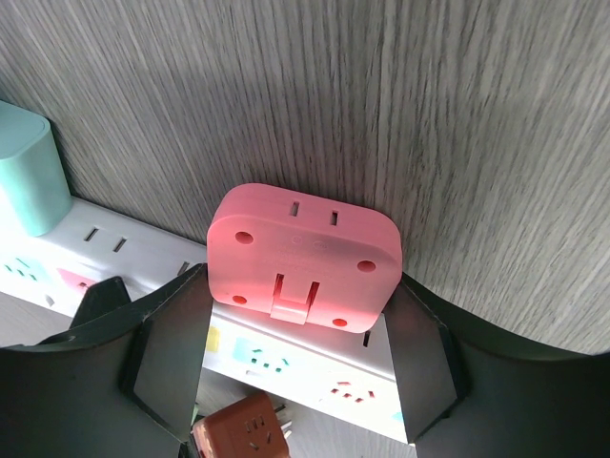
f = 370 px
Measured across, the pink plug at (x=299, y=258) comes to 0.064 m.
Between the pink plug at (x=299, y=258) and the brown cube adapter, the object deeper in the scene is the brown cube adapter.
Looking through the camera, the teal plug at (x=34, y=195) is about 0.139 m away.
